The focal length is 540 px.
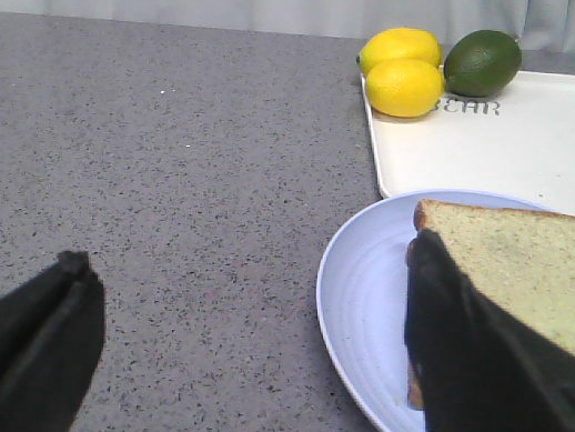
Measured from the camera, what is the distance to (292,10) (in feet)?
2.221

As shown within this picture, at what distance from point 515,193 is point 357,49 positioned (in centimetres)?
29.7

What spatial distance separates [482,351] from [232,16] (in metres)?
0.659

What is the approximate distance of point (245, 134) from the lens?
49.8 cm

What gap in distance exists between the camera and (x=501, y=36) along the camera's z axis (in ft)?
1.818

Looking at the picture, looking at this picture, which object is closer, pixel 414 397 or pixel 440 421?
pixel 440 421

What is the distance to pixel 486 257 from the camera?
31.8 cm

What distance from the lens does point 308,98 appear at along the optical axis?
56.1 cm

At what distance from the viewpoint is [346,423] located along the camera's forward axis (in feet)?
0.968

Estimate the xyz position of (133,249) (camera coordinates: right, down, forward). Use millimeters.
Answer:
(-106, 23, 375)

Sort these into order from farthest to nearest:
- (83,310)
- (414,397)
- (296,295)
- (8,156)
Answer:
1. (8,156)
2. (296,295)
3. (414,397)
4. (83,310)

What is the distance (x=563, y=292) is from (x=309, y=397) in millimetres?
146

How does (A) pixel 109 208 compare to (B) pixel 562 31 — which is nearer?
(A) pixel 109 208

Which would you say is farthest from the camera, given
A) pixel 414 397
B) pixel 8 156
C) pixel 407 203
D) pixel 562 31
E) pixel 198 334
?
pixel 562 31

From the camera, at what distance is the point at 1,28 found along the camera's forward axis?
634mm

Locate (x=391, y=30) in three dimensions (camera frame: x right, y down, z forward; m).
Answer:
(0.108, -0.194, 0.562)

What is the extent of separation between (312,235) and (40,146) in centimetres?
24.9

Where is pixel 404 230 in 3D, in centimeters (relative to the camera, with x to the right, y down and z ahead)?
(8.3, 1.0, 39.3)

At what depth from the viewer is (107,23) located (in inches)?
26.33

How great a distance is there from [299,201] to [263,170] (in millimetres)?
48

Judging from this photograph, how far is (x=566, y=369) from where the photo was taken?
7.7 cm

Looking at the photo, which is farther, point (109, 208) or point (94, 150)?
point (94, 150)

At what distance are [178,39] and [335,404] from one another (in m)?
0.496
